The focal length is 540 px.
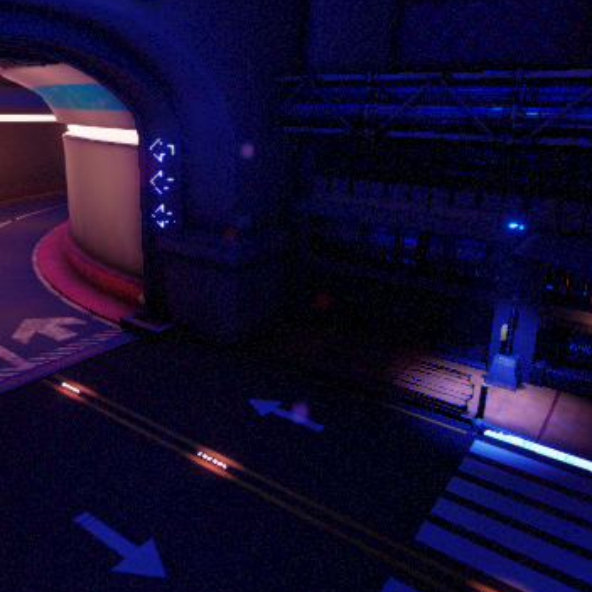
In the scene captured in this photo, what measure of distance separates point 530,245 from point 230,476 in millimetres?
10725

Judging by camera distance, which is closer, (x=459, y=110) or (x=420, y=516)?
(x=420, y=516)

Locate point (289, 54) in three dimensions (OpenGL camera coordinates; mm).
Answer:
(-298, 9985, -21616)

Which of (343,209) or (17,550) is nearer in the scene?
(17,550)

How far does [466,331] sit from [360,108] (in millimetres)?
9443

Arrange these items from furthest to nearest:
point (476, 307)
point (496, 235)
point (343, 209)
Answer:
point (343, 209)
point (476, 307)
point (496, 235)

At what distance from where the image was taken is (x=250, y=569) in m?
11.9

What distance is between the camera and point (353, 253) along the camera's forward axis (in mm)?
23373

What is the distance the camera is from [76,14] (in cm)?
1535

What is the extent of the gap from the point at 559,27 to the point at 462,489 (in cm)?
1653

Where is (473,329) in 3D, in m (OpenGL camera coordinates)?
(6.84, -1.22, -21.48)

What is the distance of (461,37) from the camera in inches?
841

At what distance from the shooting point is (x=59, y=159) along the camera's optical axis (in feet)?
196

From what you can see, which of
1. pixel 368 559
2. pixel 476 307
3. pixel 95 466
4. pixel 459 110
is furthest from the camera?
pixel 476 307

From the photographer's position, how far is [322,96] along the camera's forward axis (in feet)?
65.5

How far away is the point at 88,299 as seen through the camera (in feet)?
87.5

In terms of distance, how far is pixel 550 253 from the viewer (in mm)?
15219

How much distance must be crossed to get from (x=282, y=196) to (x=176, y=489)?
44.1 feet

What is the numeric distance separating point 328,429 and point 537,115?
1153cm

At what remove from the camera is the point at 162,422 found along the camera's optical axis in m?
17.0

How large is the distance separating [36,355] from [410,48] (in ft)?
65.2

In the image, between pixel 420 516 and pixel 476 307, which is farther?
pixel 476 307

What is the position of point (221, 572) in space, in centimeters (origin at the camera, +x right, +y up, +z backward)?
(-160, -580, -1176)
